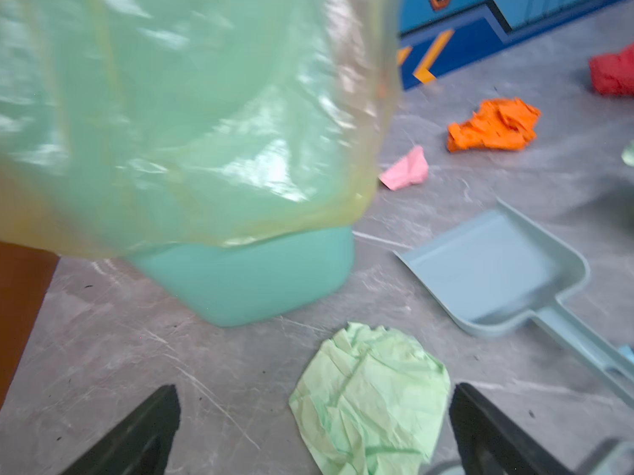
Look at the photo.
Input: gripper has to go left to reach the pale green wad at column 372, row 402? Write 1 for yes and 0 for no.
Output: 0
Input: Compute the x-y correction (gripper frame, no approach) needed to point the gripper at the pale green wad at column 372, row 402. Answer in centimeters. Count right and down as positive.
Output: [4.5, 11.4]
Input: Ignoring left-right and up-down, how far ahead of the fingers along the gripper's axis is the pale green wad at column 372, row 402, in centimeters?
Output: 7.9
